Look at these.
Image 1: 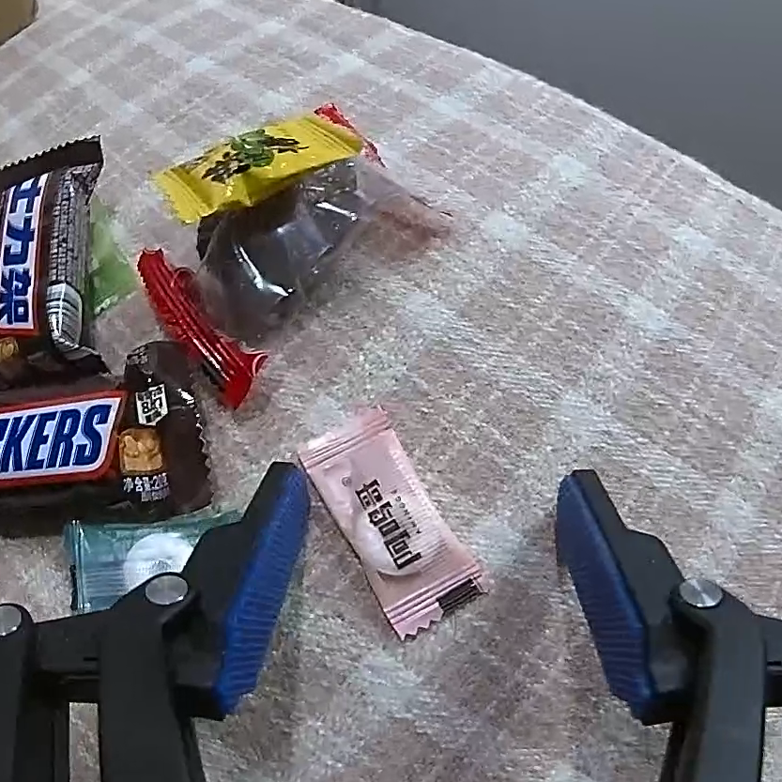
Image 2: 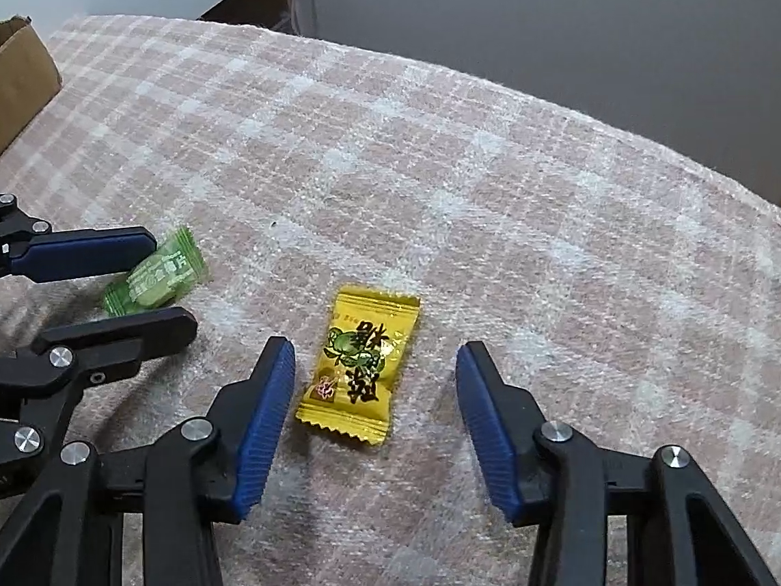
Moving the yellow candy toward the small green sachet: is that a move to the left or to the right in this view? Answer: Left
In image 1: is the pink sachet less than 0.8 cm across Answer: Nope
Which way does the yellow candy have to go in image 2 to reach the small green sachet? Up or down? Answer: Up
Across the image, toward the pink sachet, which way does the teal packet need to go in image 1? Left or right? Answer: Right
